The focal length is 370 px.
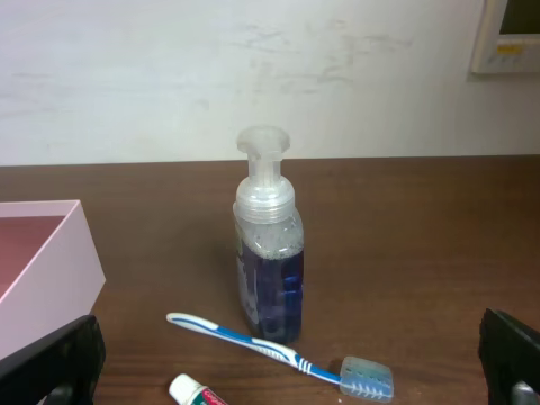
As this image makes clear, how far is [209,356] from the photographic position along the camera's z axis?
0.943ft

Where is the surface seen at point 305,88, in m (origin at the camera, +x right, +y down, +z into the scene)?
(0.056, -0.180, 0.574)

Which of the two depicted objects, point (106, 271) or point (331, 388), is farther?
point (106, 271)

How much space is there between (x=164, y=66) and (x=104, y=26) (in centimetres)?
9.6

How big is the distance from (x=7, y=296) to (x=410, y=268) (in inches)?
13.33

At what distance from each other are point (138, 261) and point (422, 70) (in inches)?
19.48

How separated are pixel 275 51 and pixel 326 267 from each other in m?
0.34

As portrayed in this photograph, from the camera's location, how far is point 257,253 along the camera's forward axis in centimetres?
24.7

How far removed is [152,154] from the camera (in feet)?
2.06

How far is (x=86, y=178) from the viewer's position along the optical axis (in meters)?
0.57

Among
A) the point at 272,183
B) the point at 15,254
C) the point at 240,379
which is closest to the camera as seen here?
the point at 272,183

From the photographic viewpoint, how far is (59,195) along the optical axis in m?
0.53

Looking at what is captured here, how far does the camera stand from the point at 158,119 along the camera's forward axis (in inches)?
23.44

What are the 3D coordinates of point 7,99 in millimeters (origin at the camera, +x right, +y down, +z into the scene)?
(-410, -161, 574)

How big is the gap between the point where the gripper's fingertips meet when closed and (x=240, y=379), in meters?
0.20

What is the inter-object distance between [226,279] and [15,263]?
201 millimetres

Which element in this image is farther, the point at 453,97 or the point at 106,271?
the point at 453,97

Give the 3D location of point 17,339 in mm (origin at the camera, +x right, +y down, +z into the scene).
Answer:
(-149, 81, 217)

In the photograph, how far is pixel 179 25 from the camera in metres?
0.52

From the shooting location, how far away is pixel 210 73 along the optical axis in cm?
56.0

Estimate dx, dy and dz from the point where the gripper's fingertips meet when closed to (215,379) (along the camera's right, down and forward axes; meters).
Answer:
(-0.042, 0.096, 0.174)

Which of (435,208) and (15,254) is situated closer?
(15,254)

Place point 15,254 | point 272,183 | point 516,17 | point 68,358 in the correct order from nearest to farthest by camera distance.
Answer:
1. point 68,358
2. point 272,183
3. point 15,254
4. point 516,17

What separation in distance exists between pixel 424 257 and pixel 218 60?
39.9 cm

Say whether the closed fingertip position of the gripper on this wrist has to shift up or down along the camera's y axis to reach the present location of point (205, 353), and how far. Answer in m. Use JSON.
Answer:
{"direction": "down", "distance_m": 0.085}

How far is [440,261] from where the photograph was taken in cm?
38.3

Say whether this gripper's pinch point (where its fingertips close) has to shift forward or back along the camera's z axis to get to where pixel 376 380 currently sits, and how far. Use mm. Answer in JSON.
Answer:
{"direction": "forward", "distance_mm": 155}
